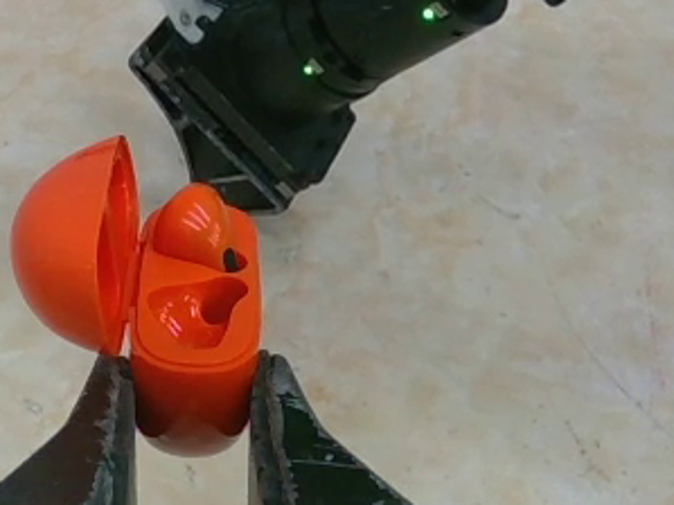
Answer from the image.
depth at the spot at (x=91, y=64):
57.7 cm
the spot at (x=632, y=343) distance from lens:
44.7 cm
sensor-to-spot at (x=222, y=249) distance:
14.5 cm
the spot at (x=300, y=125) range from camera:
39.5 cm
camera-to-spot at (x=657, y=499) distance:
38.8 cm
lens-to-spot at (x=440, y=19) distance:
32.1 cm
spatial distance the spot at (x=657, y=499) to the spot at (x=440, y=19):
21.9 cm
